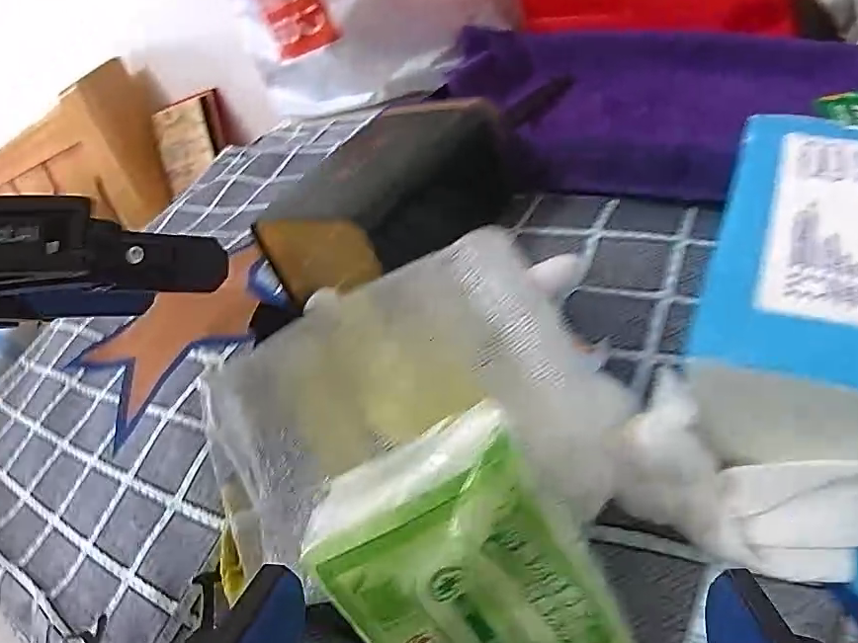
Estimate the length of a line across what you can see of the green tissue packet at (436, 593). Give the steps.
Real size ~ 5.2 cm
Endpoints: (360, 637), (572, 515)
Size in the image = sqrt((572 - 360)**2 + (637 - 515)**2) = 245 px
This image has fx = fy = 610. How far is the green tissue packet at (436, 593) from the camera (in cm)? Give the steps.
Distance = focal length * real size / size in the image = 610 * 5.2 / 245 = 12.9 cm
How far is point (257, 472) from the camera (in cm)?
15.3
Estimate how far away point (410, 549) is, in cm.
11.8
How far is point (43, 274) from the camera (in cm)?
11.4
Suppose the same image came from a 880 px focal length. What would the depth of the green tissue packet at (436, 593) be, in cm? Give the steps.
Distance = focal length * real size / size in the image = 880 * 5.2 / 245 = 18.7 cm
